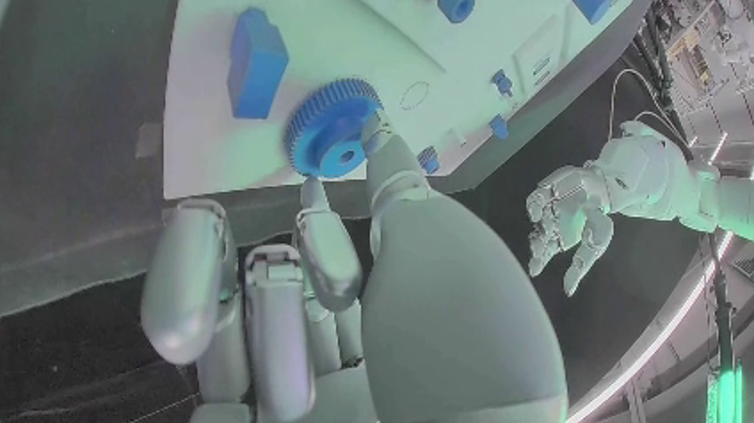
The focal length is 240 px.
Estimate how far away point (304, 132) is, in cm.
11.6
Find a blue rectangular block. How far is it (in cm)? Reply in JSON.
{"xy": [256, 50], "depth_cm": 5.5}
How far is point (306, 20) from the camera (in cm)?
7.9
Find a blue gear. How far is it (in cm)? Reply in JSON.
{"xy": [322, 139], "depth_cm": 12.1}
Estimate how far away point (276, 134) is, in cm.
12.2
